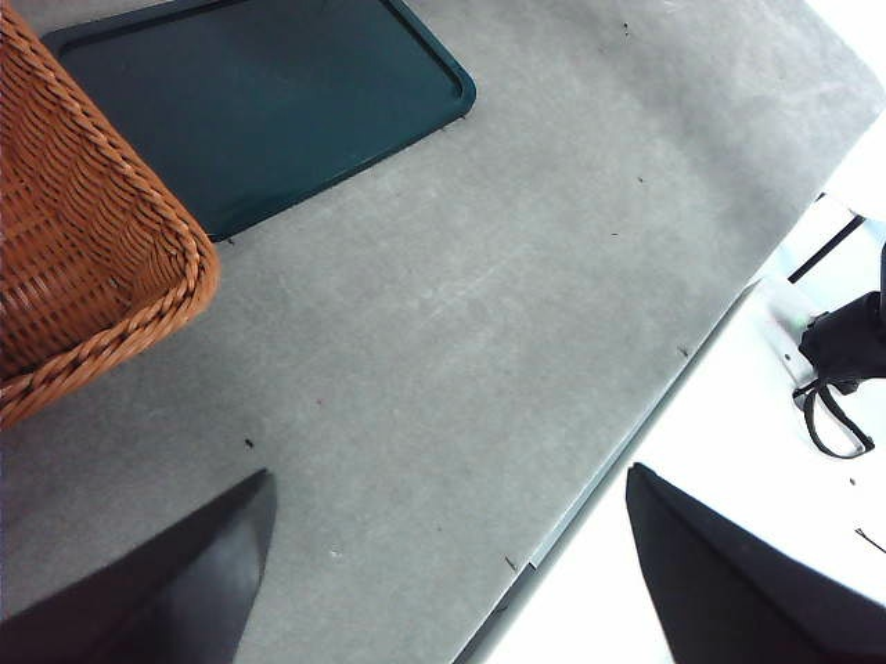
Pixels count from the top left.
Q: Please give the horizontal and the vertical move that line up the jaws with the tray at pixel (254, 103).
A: That's 13.3 centimetres to the left and 6.7 centimetres up.
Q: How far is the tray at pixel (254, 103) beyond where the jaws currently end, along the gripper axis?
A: About 34.0 centimetres.
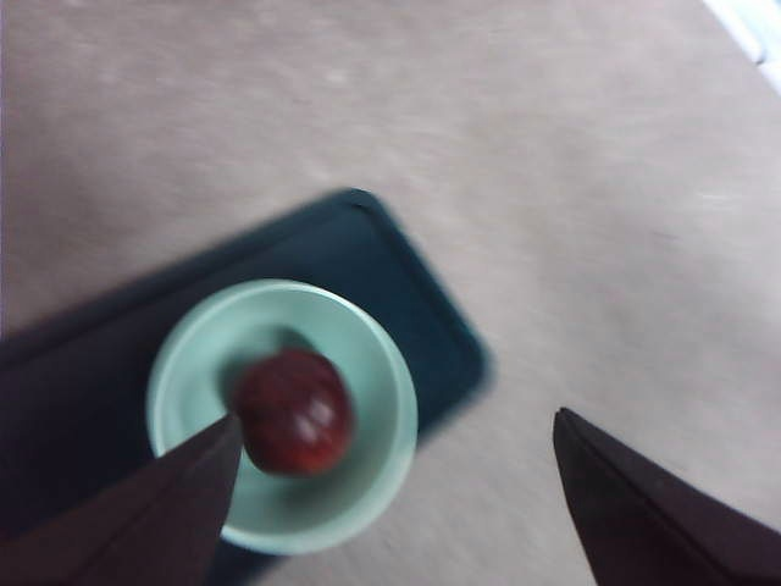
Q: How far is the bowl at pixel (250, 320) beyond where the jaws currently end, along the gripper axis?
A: About 16.6 centimetres.
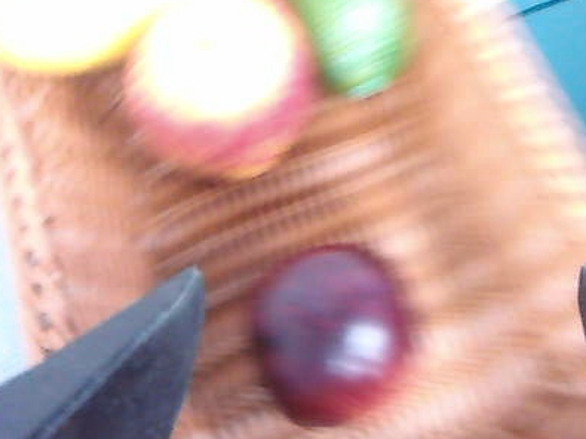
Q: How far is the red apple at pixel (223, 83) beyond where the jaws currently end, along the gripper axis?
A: About 13.2 centimetres.
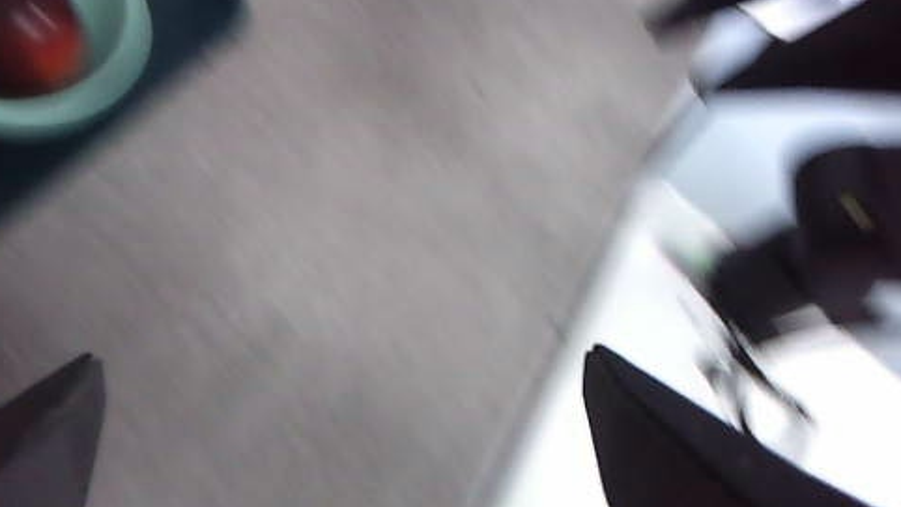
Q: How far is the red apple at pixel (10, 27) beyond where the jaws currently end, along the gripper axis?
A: About 27.2 centimetres.
